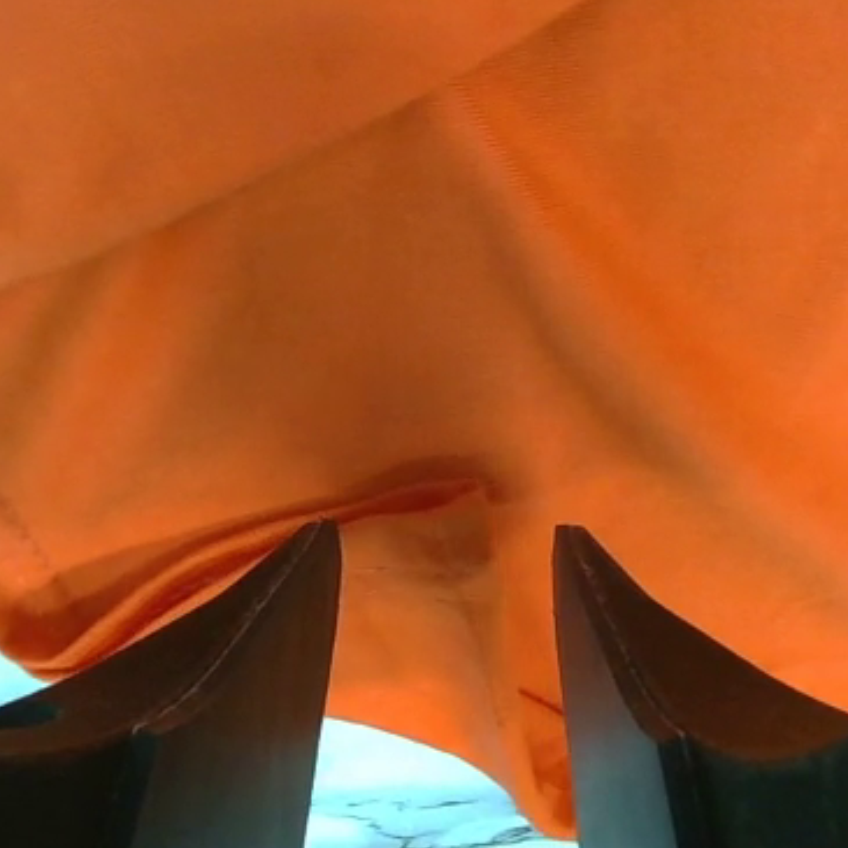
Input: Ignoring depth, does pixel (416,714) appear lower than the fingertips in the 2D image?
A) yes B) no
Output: A)
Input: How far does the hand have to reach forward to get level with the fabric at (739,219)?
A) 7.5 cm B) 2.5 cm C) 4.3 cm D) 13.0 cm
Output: B)
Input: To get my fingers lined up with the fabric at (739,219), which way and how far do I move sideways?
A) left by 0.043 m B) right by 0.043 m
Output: B)
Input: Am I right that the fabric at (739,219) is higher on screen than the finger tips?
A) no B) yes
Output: B)
